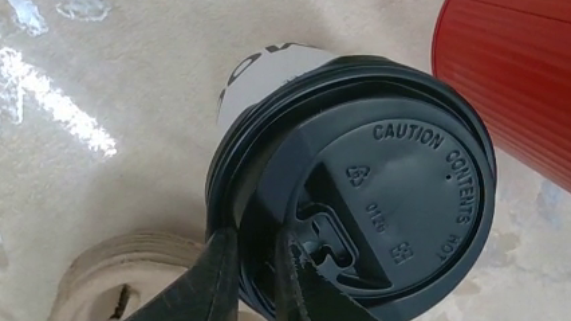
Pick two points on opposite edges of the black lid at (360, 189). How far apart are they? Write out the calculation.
Real size ≈ 8.2 cm
Endpoints: (209, 181), (492, 197)
Size in the image = √((492 − 209)² + (197 − 181)²) = 283 px
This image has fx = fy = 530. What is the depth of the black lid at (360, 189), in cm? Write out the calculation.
Distance from the camera = focal length × real size ÷ size in the image = 530 × 8.2 ÷ 283 = 15.4 cm
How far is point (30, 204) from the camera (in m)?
0.26
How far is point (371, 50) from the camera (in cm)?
25.3
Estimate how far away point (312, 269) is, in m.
0.11
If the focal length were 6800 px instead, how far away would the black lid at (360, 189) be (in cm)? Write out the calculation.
Distance from the camera = focal length × real size ÷ size in the image = 6800 × 8.2 ÷ 283 = 197.0 cm
